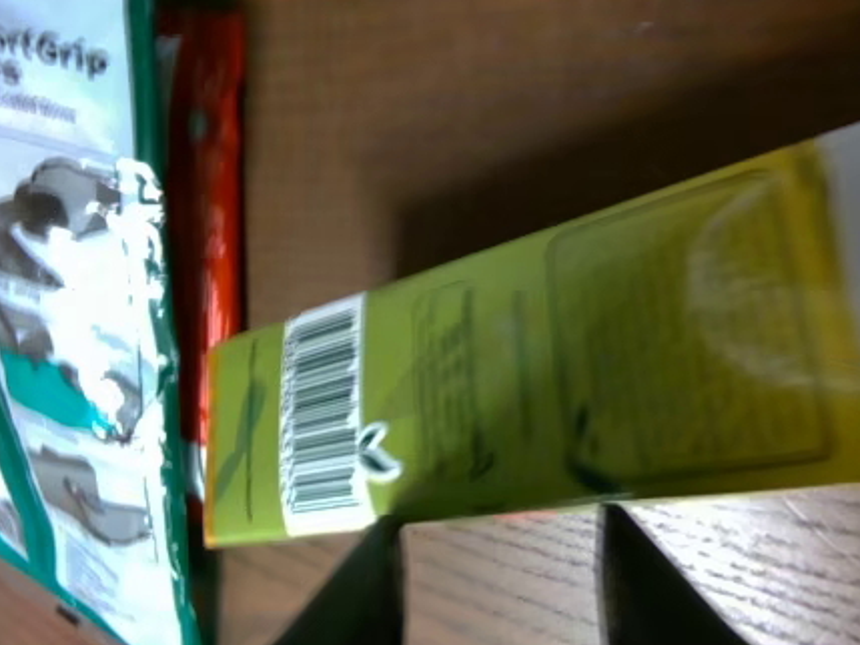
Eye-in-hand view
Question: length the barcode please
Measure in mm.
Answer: ~42 mm.

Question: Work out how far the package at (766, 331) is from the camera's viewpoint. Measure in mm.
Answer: ~85 mm.

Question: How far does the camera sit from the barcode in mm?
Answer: ~118 mm.

